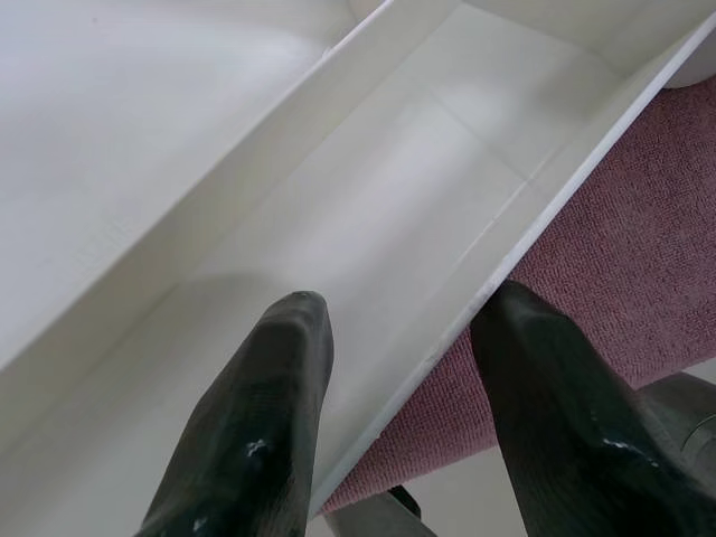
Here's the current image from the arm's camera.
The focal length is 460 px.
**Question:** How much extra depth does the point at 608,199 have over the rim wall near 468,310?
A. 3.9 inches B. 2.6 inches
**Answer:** B

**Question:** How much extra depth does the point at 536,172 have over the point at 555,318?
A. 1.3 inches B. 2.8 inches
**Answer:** B

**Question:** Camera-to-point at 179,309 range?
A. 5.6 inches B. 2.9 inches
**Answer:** A

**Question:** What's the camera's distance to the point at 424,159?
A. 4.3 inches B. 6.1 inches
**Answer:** B

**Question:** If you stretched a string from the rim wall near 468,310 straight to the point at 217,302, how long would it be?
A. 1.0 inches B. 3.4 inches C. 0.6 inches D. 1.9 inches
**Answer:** B

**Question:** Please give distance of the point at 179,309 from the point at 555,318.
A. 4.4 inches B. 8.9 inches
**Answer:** A

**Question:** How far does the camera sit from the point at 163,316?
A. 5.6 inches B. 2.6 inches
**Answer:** A

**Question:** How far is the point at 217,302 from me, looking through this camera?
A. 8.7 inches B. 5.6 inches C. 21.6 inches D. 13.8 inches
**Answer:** B

